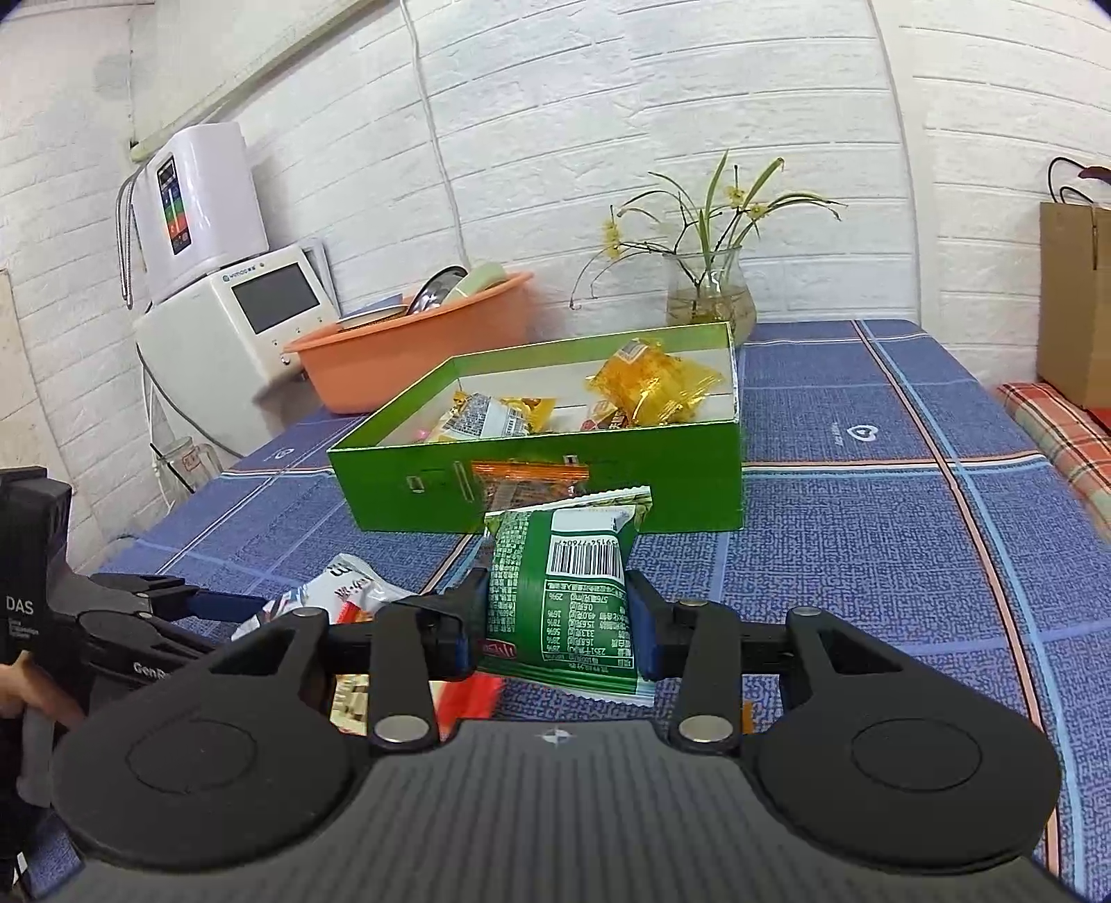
**How wide is the yellow packet at (657, 390), for grasping purposes?**
5.1cm

**Which is more close to camera, the green packet at (557, 615) or the yellow packet at (657, 390)?**
the green packet

**Determine the distance from the white appliance at (194, 199) to the green packet at (557, 615).**
93.2cm

**How much distance separates the camera from the white appliance at (194, 199)?**
63.3cm

